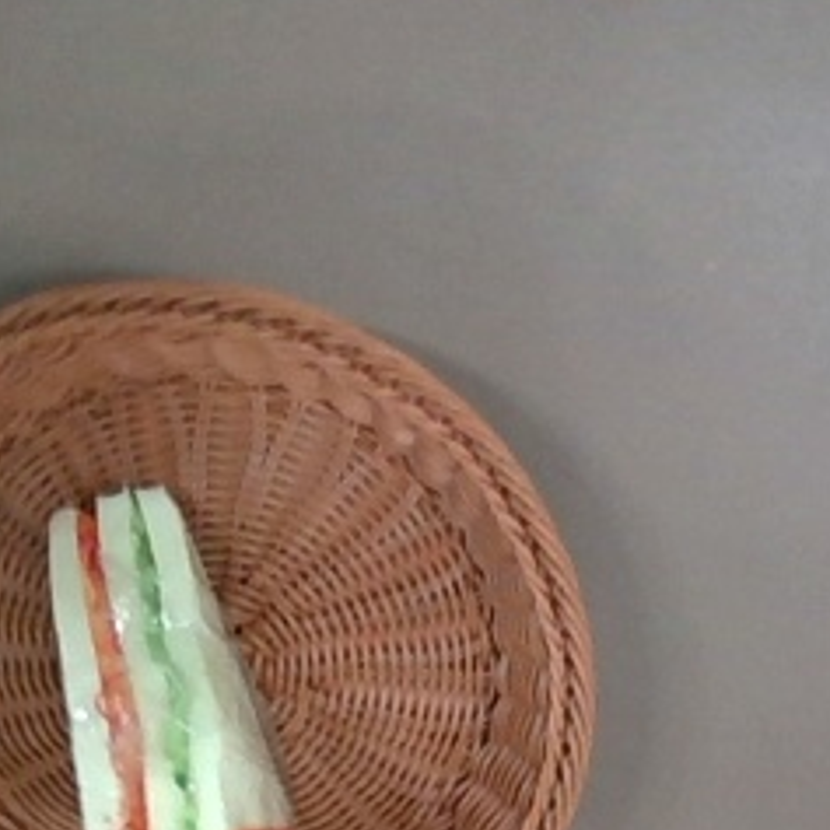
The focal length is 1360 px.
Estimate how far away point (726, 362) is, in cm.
51.5
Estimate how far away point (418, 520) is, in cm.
51.2
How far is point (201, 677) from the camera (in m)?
0.46
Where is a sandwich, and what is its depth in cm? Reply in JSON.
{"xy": [162, 705], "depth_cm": 45.2}
